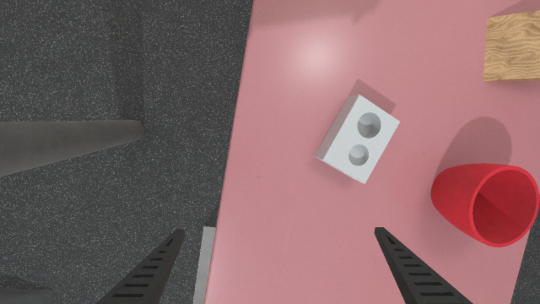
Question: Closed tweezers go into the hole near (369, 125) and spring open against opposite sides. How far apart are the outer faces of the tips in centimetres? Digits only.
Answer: 3.3

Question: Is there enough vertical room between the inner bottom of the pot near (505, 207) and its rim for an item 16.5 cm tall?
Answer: No.

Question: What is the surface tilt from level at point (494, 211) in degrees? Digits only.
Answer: 79

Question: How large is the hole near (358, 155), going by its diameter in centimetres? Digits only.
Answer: 2.8

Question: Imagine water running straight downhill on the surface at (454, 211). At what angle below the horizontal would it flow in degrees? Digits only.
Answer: 84

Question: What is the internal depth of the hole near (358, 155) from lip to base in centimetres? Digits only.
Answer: 1.2

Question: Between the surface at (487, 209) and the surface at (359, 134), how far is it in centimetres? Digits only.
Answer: 23.5

